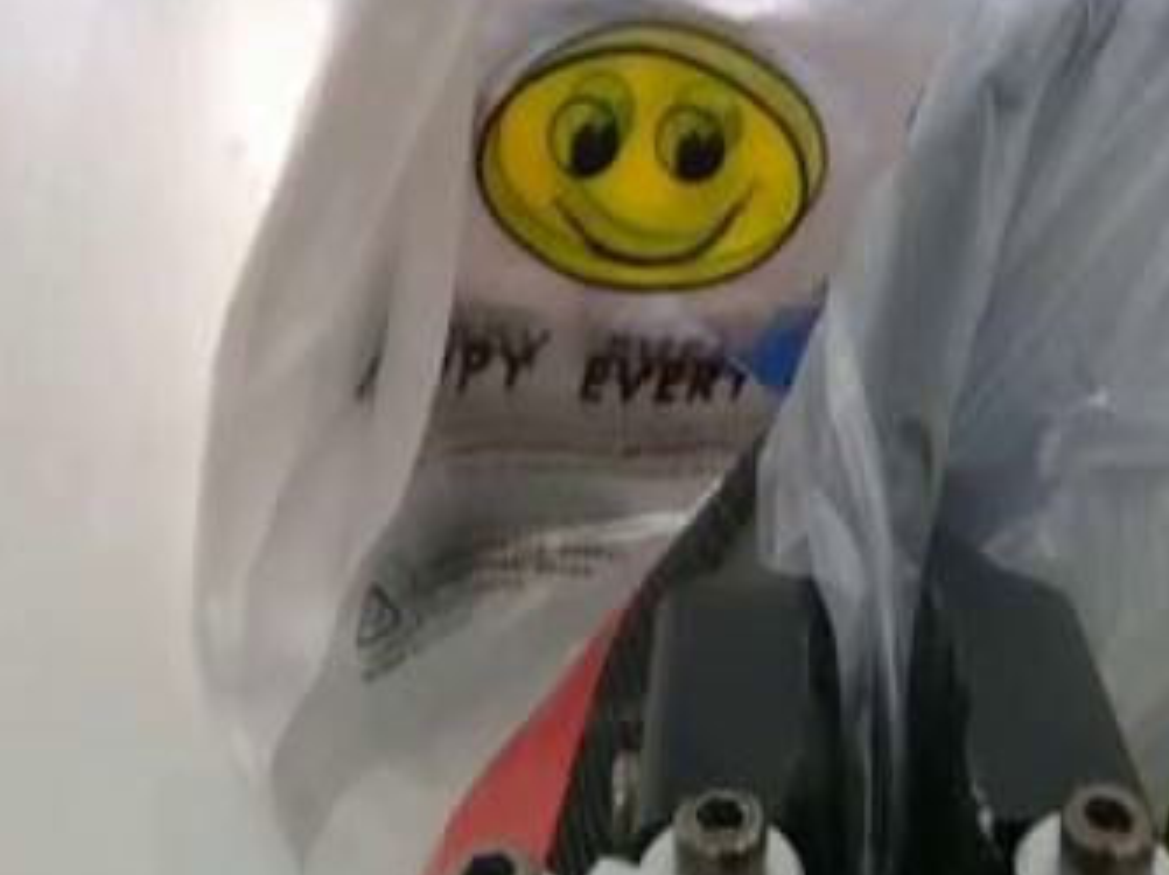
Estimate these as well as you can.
Let me know the length of the yellow smiley at <656, 159>. (Unit: cm)

11.2 cm

From the camera, how far is the yellow smiley at <656, 159>? (Unit: cm)

37.4 cm

